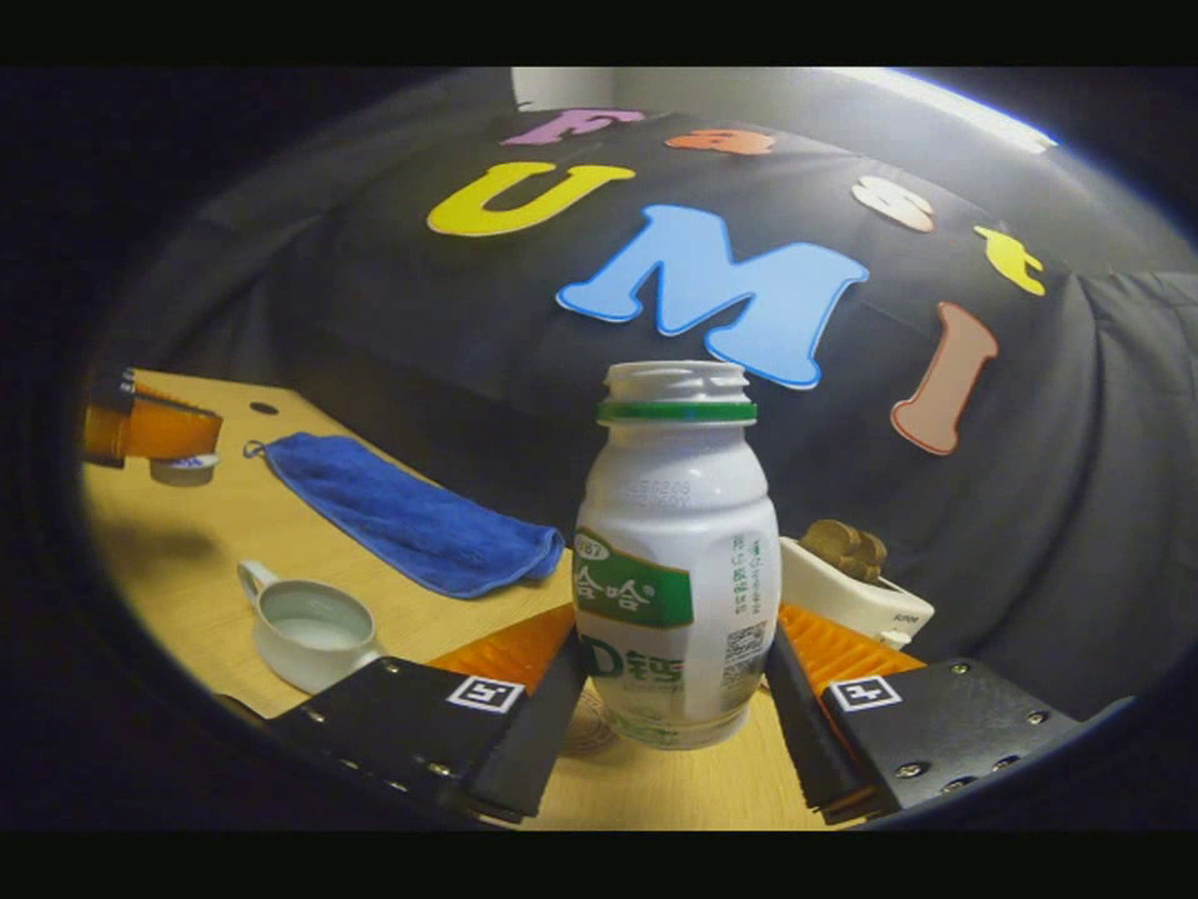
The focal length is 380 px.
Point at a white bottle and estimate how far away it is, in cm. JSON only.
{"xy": [675, 545], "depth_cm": 8.7}
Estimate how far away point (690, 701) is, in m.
0.101
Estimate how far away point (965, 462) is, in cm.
44.1
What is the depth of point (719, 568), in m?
0.090
